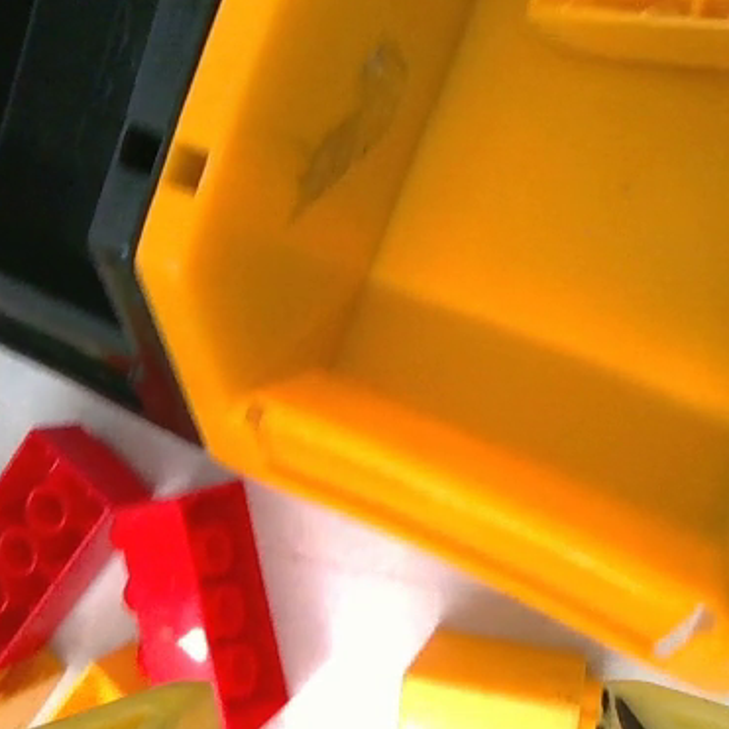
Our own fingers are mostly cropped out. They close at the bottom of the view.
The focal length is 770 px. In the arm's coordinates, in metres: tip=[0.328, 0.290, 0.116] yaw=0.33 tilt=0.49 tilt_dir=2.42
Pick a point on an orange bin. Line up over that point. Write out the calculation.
Orange bin: at (645, 331)
Where the gripper would land: (489, 593)
Gap right in the image ≈ 0.031 m
Gap up in the image ≈ 0.055 m
Image right, in the arm's axes = (cos(yaw), sin(yaw)) = (cos(0.33), sin(0.33)) = (0.946, 0.324)
Image up, in the arm's axes = (-sin(yaw), cos(yaw)) = (-0.324, 0.946)
Move = gap right × image right + gap up × image up = 0.031 × (0.946, 0.324) + 0.055 × (-0.324, 0.946) = (0.012, 0.062) m
New position = tip + move = (0.328, 0.290) + (0.012, 0.062) = (0.340, 0.352) m
Length of the move = √(0.012² + 0.062²) = 0.063 m
Already lined up (within 0.02 m)? 0.063 ≥ 0.02, so no
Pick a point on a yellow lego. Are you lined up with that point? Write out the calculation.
Yellow lego: at (496, 714)
Where the gripper would land: (489, 593)
Gap right in the image ≈ 0.000 m
Gap up in the image ≈ -0.027 m
Image right, in the arm's axes = (cos(yaw), sin(yaw)) = (cos(0.33), sin(0.33)) = (0.946, 0.324)
Image up, in the arm's axes = (-sin(yaw), cos(yaw)) = (-0.324, 0.946)
Move = gap right × image right + gap up × image up = 0.000 × (0.946, 0.324) + (-0.027) × (-0.324, 0.946) = (0.009, -0.026) m
New position = tip + move = (0.328, 0.290) + (0.009, -0.026) = (0.337, 0.264) m
Length of the move = √(0.009² + (-0.026)²) = 0.028 m
Lined up (within 0.02 m)? 0.028 ≥ 0.02, so no
